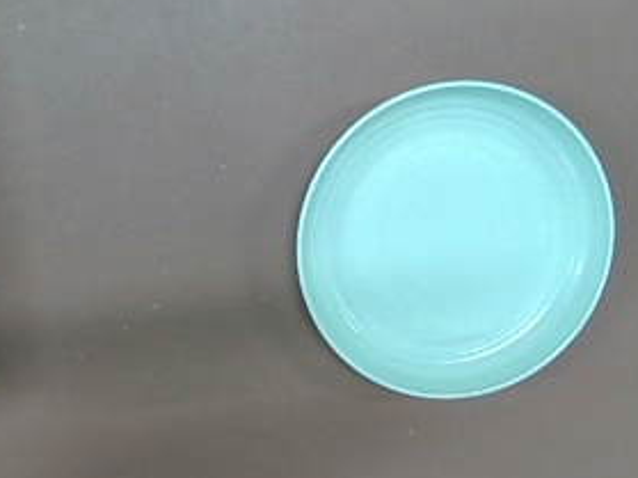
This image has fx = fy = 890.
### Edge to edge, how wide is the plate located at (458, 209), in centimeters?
I'd estimate 19.9 centimeters.

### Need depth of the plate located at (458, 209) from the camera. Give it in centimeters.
Maybe 56.1 centimeters.

